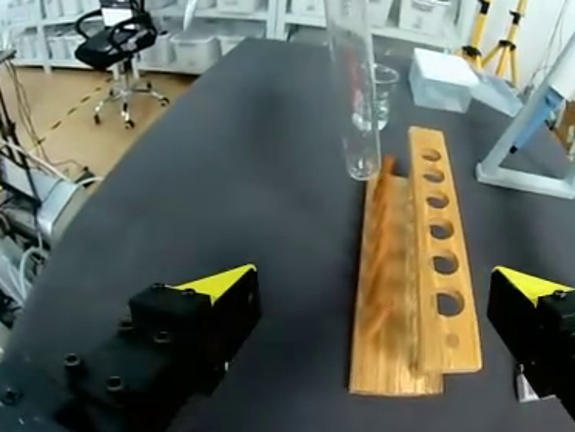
What depth would a depth sensor at the camera report for the spot at pixel 430,116? In cm, please. Roughly is fine. Just the number.
48
Tell me the distance from the camera to the spot at pixel 535,246. In cm, please. Roughly is fine. Just the number.
29
Next, the distance between the spot at pixel 241,94 and the spot at pixel 466,87. In cm, please. Roughly is fine. Just the number.
38
